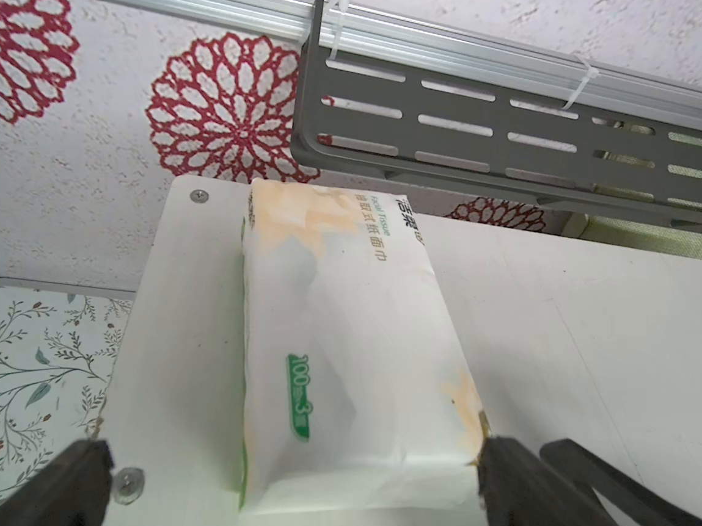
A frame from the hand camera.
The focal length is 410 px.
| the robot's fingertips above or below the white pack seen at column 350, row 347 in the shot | Below |
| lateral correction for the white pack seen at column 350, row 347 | Right |
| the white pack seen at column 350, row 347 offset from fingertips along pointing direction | 5.4 centimetres |
